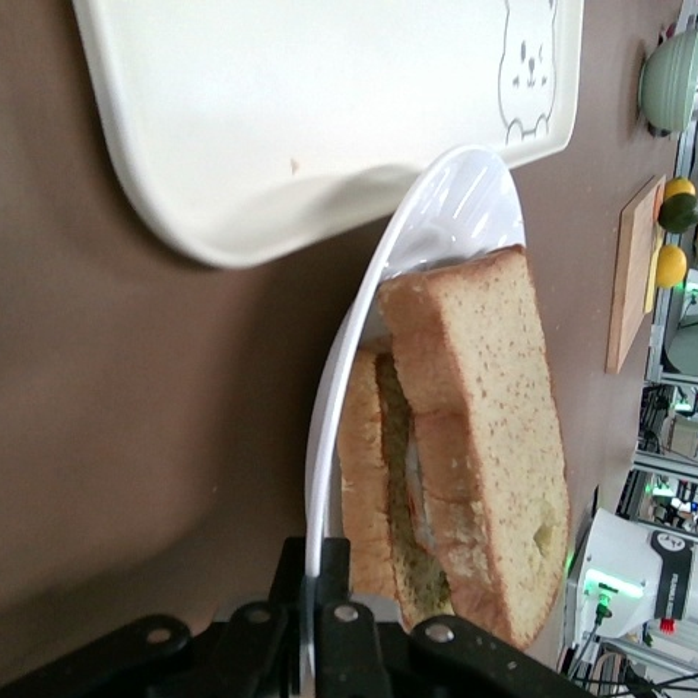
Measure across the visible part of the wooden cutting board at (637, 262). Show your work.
True size ≈ 24.9 cm
Edges: (628, 351), (646, 184)
Size in the image = √((646 − 628)² + (351 − 184)²) = 168 px
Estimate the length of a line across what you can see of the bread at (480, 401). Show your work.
True size ≈ 13.6 cm
Edges: (449, 267), (535, 637)
Size in the image = √((535 − 449)² + (637 − 267)²) = 380 px
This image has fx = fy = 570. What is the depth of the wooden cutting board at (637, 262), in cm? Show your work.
Distance from the camera = focal length × true size ÷ size in the image = 570 × 24.9 ÷ 168 = 84.5 cm
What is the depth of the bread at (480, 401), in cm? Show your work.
Distance from the camera = focal length × true size ÷ size in the image = 570 × 13.6 ÷ 380 = 20.4 cm
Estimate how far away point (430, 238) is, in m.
0.220
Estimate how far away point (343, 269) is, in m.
0.207
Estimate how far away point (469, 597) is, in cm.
19.1
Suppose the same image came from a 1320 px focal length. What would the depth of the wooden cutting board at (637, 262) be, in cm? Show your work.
Distance from the camera = focal length × true size ÷ size in the image = 1320 × 24.9 ÷ 168 = 195.6 cm
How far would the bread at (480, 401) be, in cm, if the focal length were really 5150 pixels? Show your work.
Distance from the camera = focal length × true size ÷ size in the image = 5150 × 13.6 ÷ 380 = 184.3 cm
